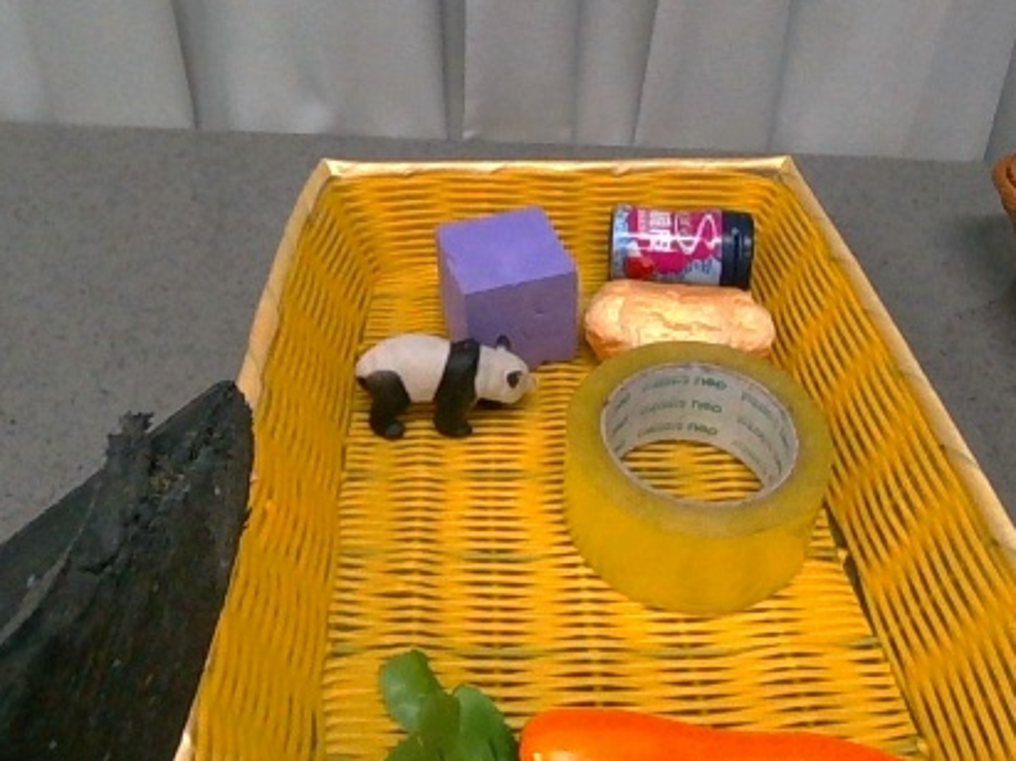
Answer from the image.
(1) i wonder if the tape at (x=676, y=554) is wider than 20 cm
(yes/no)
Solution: No
